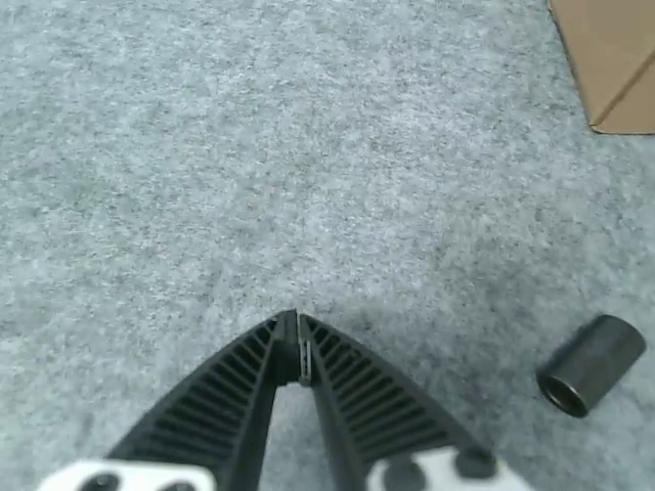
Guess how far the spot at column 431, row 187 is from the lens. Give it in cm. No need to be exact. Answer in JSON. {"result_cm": 20}
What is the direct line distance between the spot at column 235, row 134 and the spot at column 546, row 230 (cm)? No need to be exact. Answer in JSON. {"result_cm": 14}
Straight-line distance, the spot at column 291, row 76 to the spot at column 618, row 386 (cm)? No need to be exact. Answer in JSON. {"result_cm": 19}
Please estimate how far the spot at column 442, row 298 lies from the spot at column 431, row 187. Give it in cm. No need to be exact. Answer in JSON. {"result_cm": 5}
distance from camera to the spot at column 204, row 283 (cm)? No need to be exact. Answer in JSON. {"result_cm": 17}
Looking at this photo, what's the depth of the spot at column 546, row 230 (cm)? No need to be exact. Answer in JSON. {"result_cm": 19}
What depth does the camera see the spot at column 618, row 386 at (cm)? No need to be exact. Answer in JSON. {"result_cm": 16}
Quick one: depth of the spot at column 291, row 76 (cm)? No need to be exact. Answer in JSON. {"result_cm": 22}
